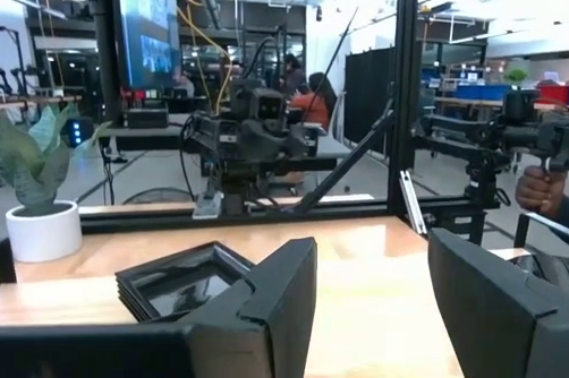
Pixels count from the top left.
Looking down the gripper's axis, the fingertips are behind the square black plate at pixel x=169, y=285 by 7.9 centimetres.
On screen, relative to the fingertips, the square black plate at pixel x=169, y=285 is lower.
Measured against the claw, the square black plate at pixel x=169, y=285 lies left.
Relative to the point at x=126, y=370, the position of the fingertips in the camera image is higher.
